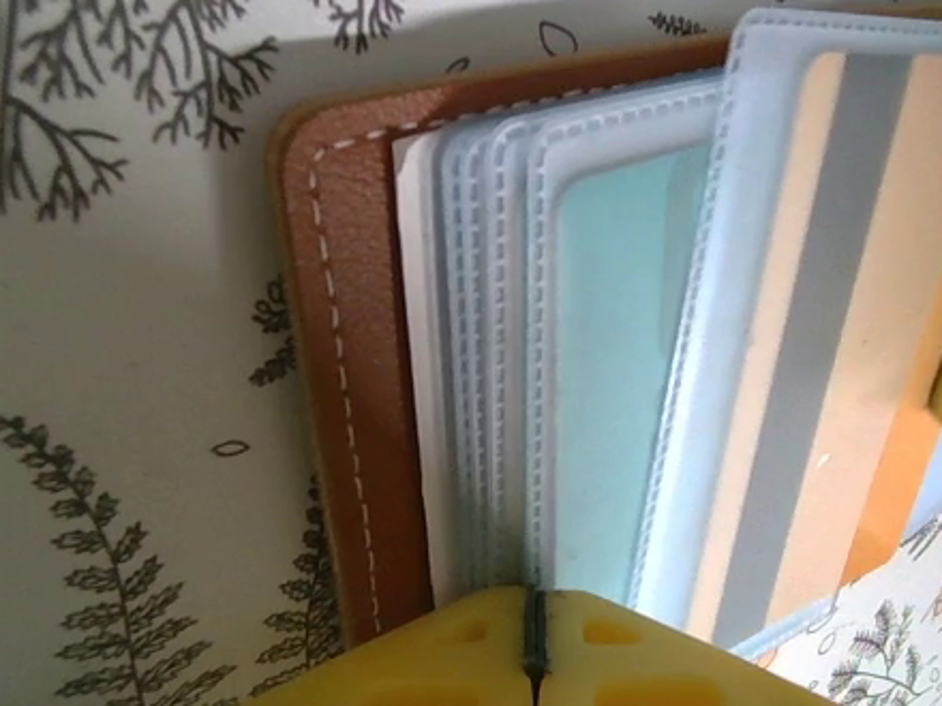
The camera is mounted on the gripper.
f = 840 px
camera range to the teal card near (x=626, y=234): 0.077 m
